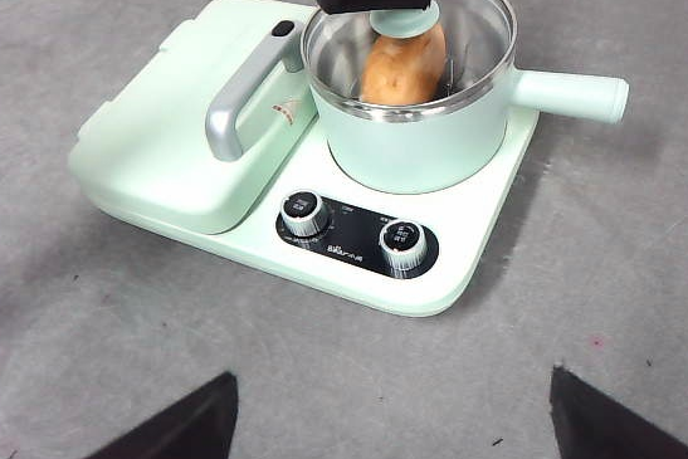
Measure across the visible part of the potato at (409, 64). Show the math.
Physical span ≈ 6.3 cm
Opposite edges: (366, 64), (444, 64)
Apparent span = 444 − 366 = 78 px
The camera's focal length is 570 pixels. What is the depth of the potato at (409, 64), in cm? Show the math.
Depth = focal length × physical span ÷ apparent span = 570 × 6.3 ÷ 78 = 46.0 cm
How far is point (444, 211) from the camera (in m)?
0.438
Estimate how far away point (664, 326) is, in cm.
42.1
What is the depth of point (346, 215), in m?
0.445
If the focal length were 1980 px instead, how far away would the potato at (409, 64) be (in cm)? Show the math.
Depth = focal length × physical span ÷ apparent span = 1980 × 6.3 ÷ 78 = 159.9 cm
